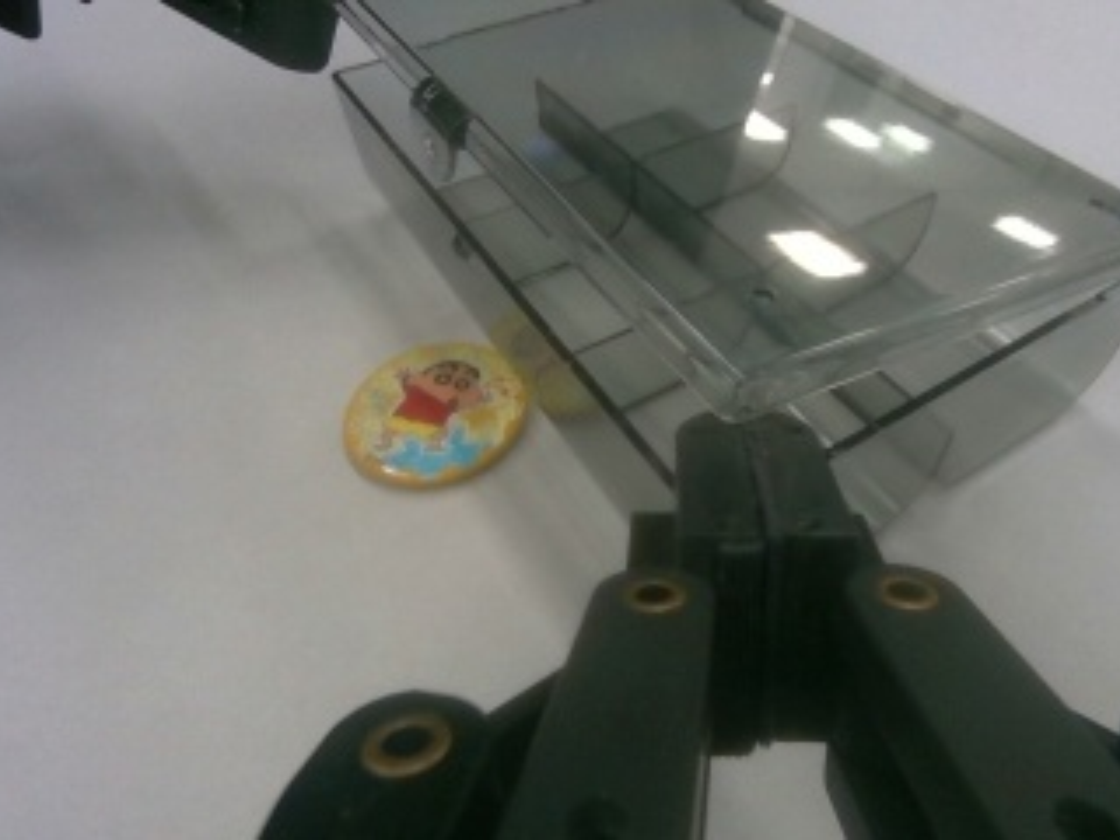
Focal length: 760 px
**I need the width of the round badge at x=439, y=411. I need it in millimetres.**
It measures about 42 mm.

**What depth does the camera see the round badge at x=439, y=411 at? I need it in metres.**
0.181 m or so.

